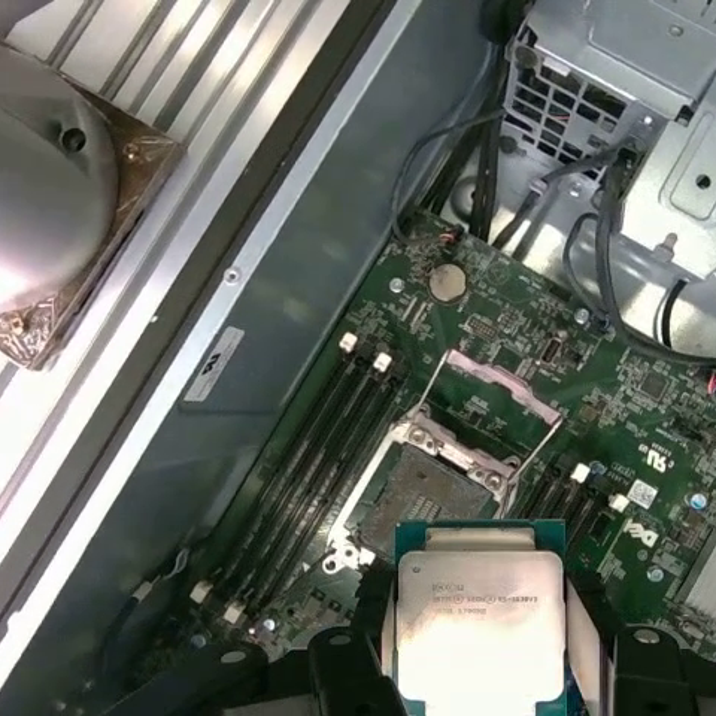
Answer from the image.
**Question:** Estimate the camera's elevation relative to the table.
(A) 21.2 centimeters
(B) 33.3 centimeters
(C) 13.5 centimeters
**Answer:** (B) 33.3 centimeters

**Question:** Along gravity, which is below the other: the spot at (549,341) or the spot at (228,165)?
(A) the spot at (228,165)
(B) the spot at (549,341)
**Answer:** (A) the spot at (228,165)

